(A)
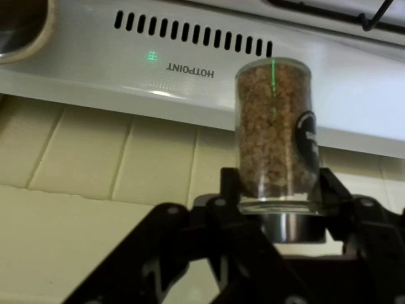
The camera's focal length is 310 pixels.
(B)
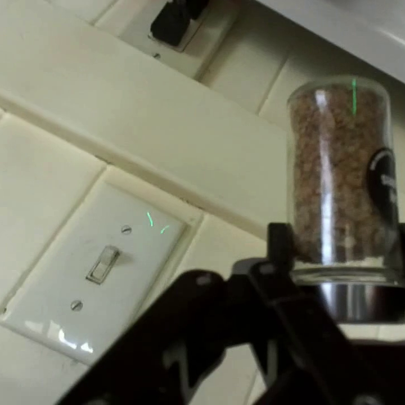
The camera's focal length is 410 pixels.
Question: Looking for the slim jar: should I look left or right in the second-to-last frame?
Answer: right

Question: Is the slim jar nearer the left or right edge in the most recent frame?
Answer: right

